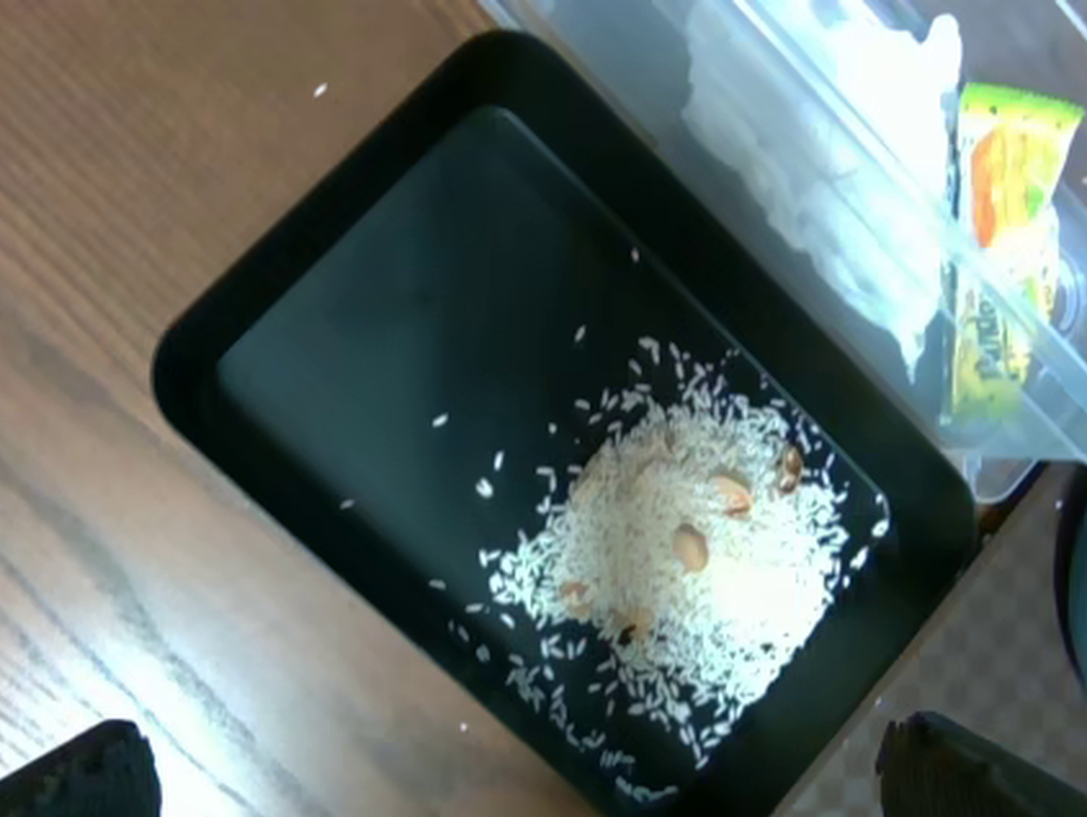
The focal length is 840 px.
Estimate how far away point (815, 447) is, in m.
0.355
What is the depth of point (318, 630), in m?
0.313
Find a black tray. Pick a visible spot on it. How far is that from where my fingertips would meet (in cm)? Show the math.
Where the fingertips would meet: pixel (505, 763), depth ~ 9.5 cm
Black tray: pixel (503, 228), depth ~ 33.2 cm
Ahead = object depth - fingertip depth = 33.2 - 9.5 = 23.7 cm
Right of the fingertips ~ -0.3 cm
Down from the fingertips ~ -12.8 cm
Total distance = sqrt(ahead**2 + right**2 + down**2) = sqrt(23.7**2 + (-0.3)**2 + (-12.8)**2) = 26.9 cm
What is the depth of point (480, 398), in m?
0.327
